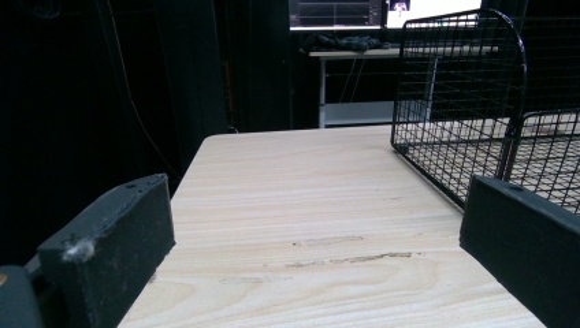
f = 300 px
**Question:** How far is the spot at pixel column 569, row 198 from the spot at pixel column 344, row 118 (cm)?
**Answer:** 184.5

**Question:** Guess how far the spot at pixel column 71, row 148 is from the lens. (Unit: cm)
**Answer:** 104.5

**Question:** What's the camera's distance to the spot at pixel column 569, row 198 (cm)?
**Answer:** 28.8

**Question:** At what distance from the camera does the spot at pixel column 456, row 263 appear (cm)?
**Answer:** 21.4

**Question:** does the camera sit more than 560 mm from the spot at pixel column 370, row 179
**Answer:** No.

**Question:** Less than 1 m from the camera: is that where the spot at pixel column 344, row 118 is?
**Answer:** No.

